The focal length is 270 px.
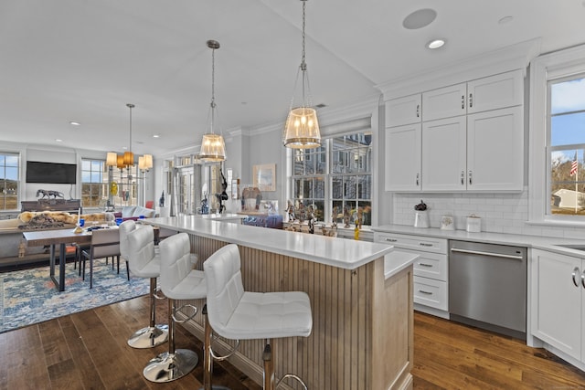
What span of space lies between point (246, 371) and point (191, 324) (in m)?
0.89

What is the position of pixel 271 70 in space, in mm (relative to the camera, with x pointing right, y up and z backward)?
(-248, 1496, -3258)

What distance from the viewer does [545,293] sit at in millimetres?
2262

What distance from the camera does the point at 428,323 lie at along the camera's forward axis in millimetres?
2828

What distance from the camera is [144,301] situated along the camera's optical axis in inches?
132

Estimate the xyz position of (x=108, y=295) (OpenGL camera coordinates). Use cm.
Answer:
(-241, -132, -354)

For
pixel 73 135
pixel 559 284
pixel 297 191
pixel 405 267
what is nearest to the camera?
pixel 405 267

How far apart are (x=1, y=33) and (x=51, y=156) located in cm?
766

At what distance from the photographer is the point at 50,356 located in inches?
87.3

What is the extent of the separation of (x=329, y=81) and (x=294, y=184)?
2251 millimetres

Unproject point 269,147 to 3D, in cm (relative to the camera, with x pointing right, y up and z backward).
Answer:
(-49, 101, -575)

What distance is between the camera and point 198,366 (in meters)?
2.12

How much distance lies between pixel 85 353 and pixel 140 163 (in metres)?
4.54

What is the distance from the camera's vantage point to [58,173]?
845 cm

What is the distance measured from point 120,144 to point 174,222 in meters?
6.97

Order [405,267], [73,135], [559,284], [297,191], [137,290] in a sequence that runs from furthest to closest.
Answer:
[73,135]
[297,191]
[137,290]
[559,284]
[405,267]

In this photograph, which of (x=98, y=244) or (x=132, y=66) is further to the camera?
(x=98, y=244)

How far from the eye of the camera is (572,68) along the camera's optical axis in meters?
2.66

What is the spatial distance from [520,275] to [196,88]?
4276mm

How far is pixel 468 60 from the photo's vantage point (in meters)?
2.82

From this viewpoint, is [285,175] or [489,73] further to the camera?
[285,175]

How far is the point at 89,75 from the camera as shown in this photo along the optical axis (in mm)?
3400

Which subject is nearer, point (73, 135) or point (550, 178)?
point (550, 178)
